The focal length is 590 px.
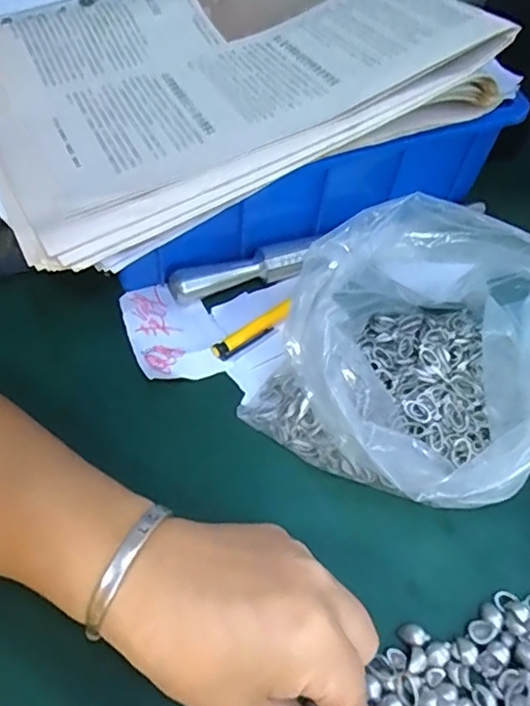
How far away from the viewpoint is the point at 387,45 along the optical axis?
0.32 meters

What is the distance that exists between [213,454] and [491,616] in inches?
6.25

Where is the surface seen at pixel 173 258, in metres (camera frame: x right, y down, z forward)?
(-0.058, -0.060, 0.368)

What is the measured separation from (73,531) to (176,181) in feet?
0.56

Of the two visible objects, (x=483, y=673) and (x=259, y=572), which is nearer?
(x=259, y=572)

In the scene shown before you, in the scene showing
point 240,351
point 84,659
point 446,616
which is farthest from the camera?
point 240,351

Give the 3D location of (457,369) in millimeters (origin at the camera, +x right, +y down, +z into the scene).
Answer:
(111, 9, 342)

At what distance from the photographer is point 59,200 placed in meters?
0.28

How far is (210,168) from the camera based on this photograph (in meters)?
0.29

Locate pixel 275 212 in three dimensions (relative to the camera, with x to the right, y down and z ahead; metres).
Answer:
(0.007, -0.095, 0.395)

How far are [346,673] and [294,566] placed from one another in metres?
0.04

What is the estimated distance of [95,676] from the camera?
25.5cm

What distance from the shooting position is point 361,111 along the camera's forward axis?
12.12 inches

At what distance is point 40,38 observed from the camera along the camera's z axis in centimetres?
34.7

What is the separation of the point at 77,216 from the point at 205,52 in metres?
0.15

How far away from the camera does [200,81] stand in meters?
0.34

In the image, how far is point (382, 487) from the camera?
12.49 inches

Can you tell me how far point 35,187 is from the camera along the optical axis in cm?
29.3

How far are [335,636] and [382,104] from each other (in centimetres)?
25.5

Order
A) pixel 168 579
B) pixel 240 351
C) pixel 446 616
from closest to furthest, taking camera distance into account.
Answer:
pixel 168 579 → pixel 446 616 → pixel 240 351

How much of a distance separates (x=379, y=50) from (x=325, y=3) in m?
0.07

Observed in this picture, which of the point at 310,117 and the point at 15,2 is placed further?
the point at 15,2

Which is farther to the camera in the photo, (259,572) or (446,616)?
(446,616)
